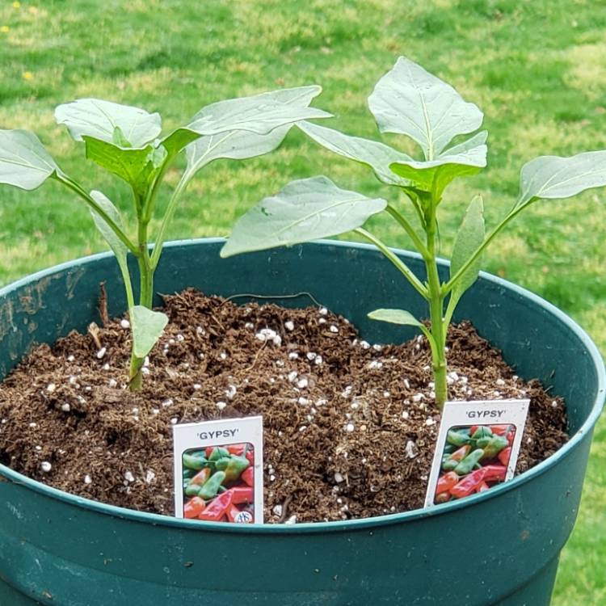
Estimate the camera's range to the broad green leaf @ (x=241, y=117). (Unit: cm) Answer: roughly 77.3cm
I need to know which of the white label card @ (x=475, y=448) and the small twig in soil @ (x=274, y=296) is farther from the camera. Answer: the small twig in soil
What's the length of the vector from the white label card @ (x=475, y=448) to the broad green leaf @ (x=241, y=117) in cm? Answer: roughly 19.6cm
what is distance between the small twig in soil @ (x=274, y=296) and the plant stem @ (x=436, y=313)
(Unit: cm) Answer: roughly 21.0cm
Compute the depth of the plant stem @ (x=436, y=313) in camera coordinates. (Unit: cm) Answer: roughly 80.8cm
